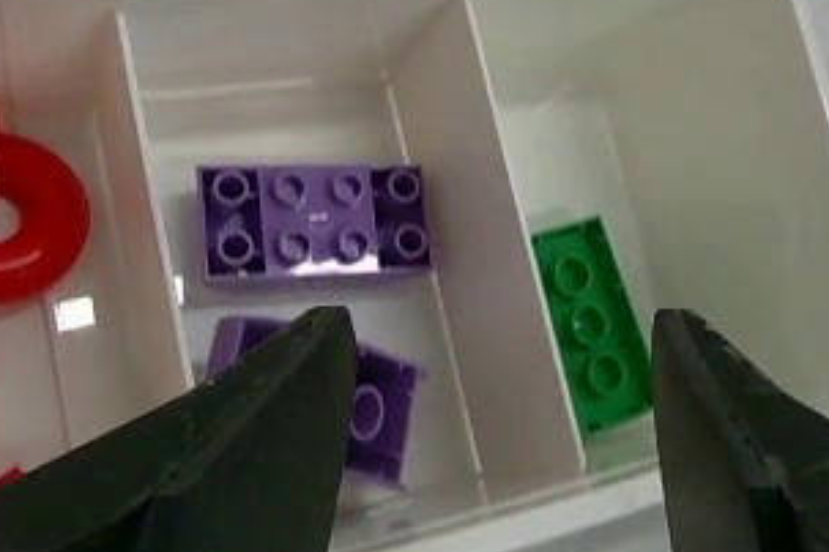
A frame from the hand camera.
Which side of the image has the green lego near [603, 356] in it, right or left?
right
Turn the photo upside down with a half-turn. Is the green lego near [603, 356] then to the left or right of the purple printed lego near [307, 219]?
left
